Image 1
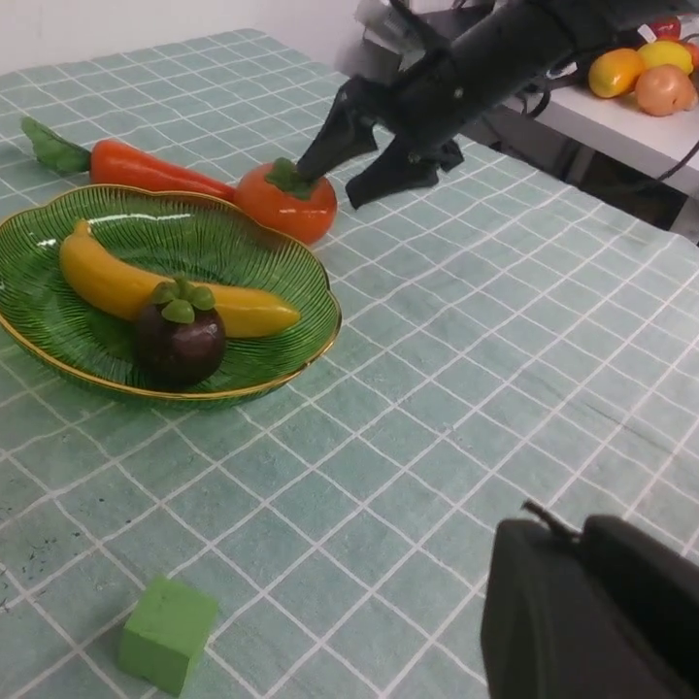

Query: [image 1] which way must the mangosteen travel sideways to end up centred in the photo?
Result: right
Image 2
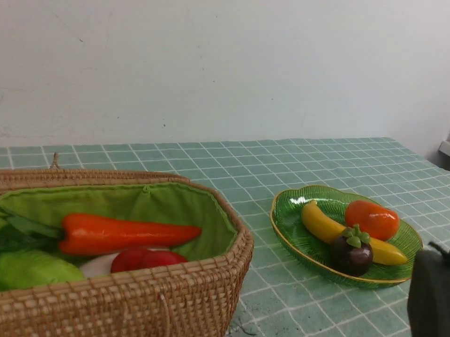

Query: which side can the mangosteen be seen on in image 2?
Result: right
